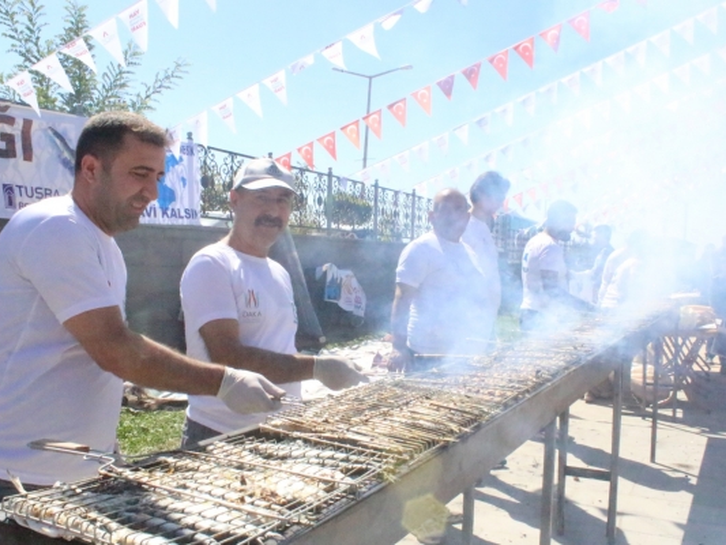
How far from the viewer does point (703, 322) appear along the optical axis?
7.90m

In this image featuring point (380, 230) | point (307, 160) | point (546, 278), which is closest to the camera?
point (546, 278)

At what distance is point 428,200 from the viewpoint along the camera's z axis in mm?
14500

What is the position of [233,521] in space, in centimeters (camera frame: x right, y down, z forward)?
(-23, 44, 119)

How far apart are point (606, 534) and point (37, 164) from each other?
559cm

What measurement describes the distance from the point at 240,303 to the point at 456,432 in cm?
96

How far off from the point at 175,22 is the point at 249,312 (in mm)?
4466

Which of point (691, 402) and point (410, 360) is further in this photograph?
point (691, 402)

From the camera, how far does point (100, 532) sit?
1102 millimetres

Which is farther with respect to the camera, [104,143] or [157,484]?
[104,143]

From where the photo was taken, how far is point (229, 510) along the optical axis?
1.23 metres

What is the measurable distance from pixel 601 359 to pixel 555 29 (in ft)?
21.6

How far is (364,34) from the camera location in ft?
24.6

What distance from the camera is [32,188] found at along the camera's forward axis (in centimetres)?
612

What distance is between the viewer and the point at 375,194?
40.4 ft

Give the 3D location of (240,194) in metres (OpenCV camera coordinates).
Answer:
(-0.48, -0.31, 2.62)

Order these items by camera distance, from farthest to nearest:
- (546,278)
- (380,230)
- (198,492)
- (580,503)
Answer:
(380,230) > (546,278) > (580,503) > (198,492)

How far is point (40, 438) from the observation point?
1683 mm

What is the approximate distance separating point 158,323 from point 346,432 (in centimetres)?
675

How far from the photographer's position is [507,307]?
1576 cm

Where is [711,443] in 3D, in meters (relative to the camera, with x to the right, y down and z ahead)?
(3.24, 1.59, 6.26)

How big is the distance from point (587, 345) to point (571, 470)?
1.08 m
